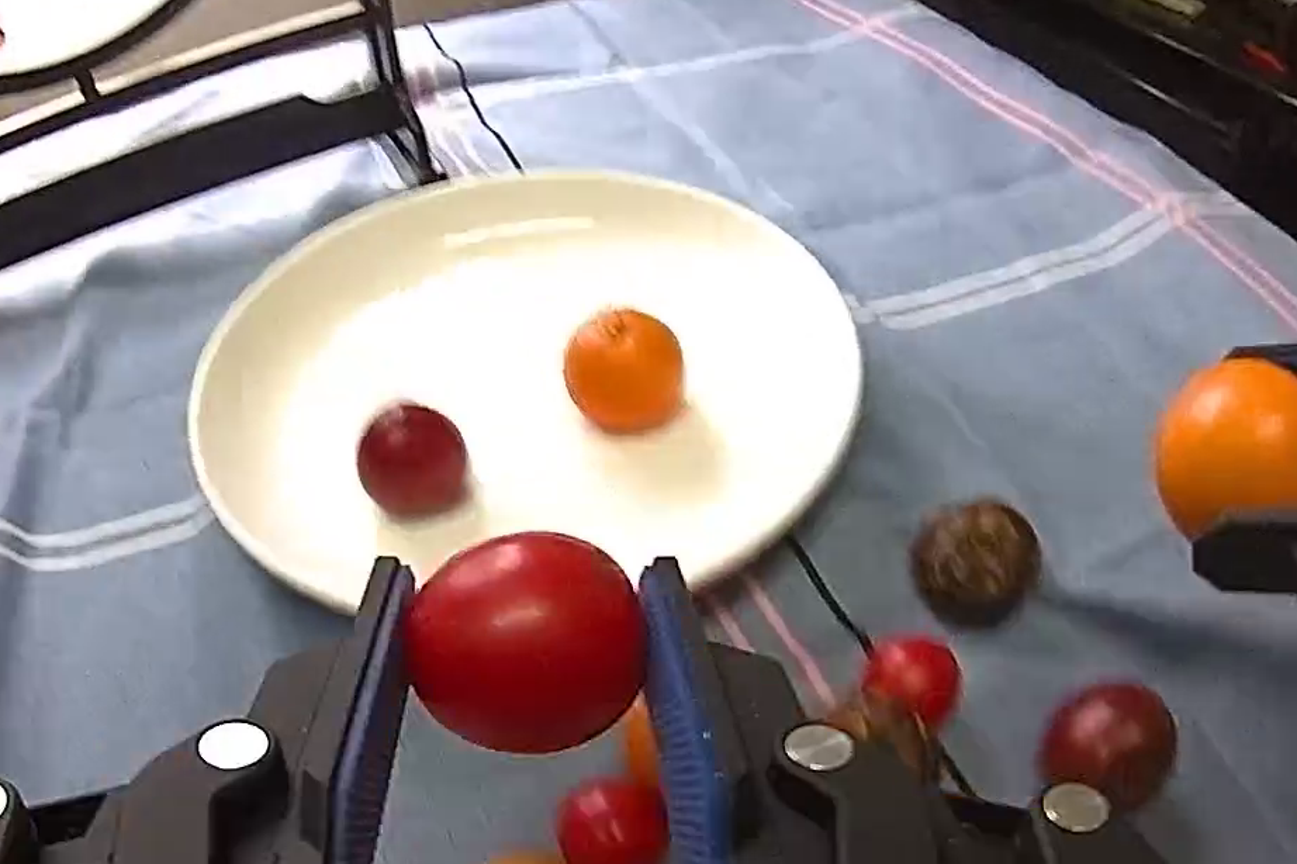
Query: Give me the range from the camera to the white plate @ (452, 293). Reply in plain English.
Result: The white plate @ (452, 293) is at a depth of 39.9 centimeters.
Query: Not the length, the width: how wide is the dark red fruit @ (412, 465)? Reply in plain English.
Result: The breadth of the dark red fruit @ (412, 465) is about 3.7 centimeters.
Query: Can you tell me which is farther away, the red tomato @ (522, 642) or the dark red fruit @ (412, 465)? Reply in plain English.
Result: Measured from the camera, the farther of the red tomato @ (522, 642) and the dark red fruit @ (412, 465) is the dark red fruit.
